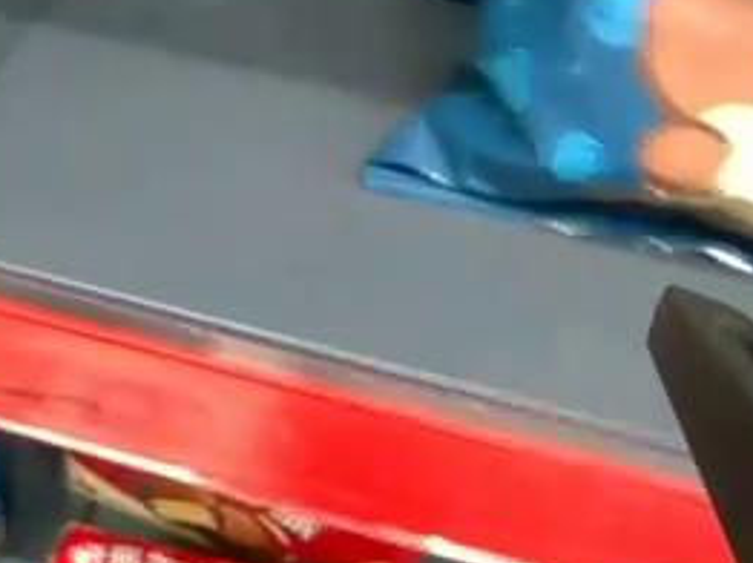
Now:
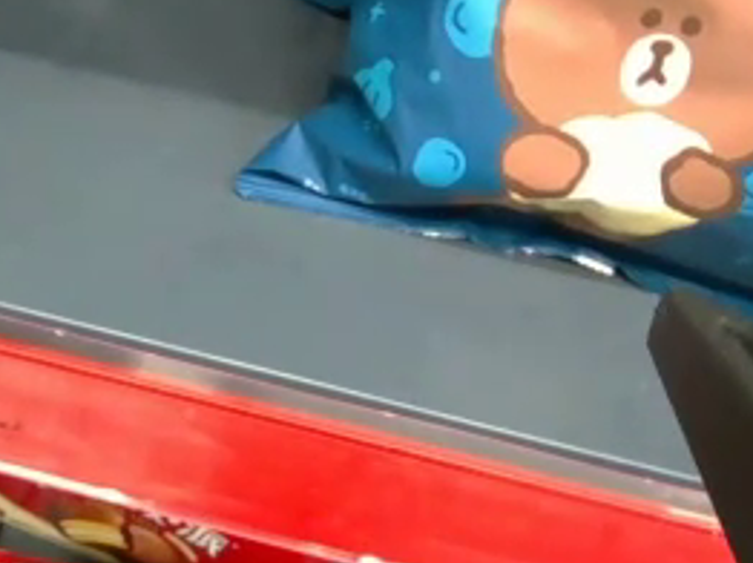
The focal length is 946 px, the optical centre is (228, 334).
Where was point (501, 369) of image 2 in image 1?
[638, 370]
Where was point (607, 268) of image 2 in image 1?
[749, 266]
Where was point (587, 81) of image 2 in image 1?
[740, 73]
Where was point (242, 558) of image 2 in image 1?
[333, 542]
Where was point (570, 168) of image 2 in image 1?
[715, 162]
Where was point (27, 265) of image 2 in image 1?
[155, 260]
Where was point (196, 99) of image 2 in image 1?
[316, 88]
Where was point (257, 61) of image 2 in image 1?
[375, 49]
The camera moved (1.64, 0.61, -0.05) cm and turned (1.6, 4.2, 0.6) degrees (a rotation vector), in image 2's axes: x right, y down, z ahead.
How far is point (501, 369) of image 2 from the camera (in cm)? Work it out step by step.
In image 1: (638, 370)
Lens distortion: small
Corrected for the turn = (638, 370) rotated by (-1.6, -4.2, -0.6) degrees = (559, 391)
Shift in x = 559 - 501 = 58 px
Pixels from centre = 559 - 228 = 331 px
Depth = (focal length * move right - pixels from centre * move ahead) / shift = (946 * 1.64 - 331 * (-0.05)) / 58 = (1551.44 - (-16.55)) / 58 = 1567.99 / 58 = 27.0 cm
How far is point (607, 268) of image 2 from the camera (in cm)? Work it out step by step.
In image 1: (749, 266)
Lens distortion: small
Corrected for the turn = (749, 266) rotated by (-1.6, -4.2, -0.6) degrees = (661, 290)
Shift in x = 661 - 607 = 54 px
Pixels from centre = 661 - 228 = 433 px
Depth = (focal length * move right - pixels from centre * move ahead) / shift = (946 * 1.64 - 433 * (-0.05)) / 54 = (1551.44 - (-21.65)) / 54 = 1573.09 / 54 = 29.1 cm
